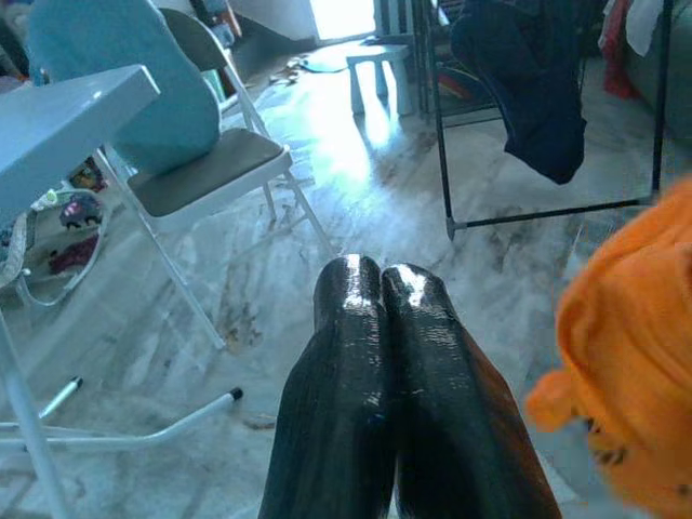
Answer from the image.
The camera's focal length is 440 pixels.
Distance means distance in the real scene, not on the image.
So how far is the spot at pixel 217,456 from the spot at pixel 157,25?
~1007 mm
What is the distance between the camera and the spot at pixel 264,169?
~1028 mm
Check whether the distance from the camera to the spot at pixel 157,25 exceeds 2300 mm. (Y/N)
N
Is the spot at pixel 146,168 further away from the camera than the spot at pixel 217,456? (Y/N)
Y
Do you think the spot at pixel 540,288 or the spot at pixel 372,346 is closer to the camera?
The spot at pixel 372,346
Estimate how far from the lens the spot at pixel 146,158 is.
~1063 mm
